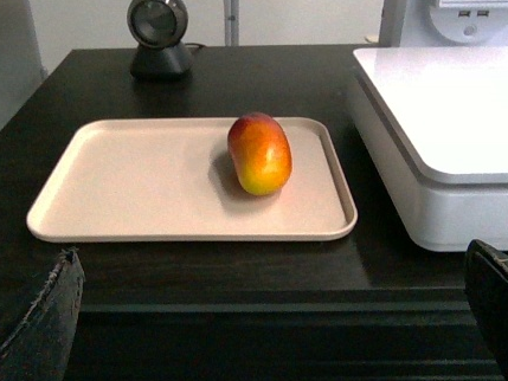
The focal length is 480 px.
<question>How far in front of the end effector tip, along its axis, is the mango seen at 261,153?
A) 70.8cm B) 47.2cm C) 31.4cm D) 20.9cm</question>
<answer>C)</answer>
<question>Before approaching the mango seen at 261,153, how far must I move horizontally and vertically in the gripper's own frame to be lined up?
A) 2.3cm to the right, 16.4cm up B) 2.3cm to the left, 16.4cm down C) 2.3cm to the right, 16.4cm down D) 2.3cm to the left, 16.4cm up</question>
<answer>C)</answer>
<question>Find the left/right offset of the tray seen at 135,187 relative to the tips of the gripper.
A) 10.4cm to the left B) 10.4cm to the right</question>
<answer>A)</answer>
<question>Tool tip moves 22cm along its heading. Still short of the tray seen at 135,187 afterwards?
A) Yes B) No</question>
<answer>A)</answer>
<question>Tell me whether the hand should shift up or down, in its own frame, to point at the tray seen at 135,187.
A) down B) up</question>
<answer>A)</answer>
